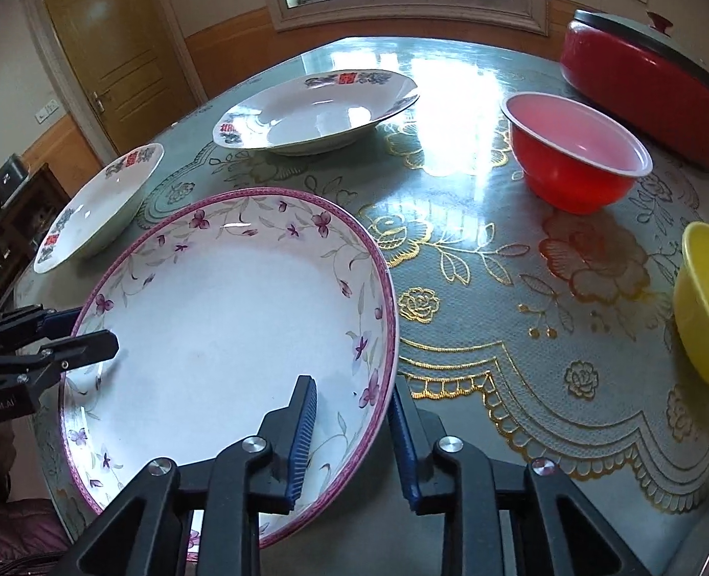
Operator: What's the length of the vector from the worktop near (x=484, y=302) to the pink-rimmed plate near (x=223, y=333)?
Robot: Roughly 13.8 cm.
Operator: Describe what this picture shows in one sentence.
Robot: Black gripper jaws hold the edge of a floral plate over a table with a flower-patterned cover, with other dishes and a lidded pot nearby.
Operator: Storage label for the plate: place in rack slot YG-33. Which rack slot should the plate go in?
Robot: The plate should go in rack slot YG-33.
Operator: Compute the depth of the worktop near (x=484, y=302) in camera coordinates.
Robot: Roughly 15.3 cm.
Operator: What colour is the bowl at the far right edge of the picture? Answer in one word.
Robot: Yellow
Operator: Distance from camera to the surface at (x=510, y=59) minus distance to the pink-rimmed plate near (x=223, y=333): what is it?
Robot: Roughly 27.7 cm.
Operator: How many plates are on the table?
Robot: There are three plates on the table.
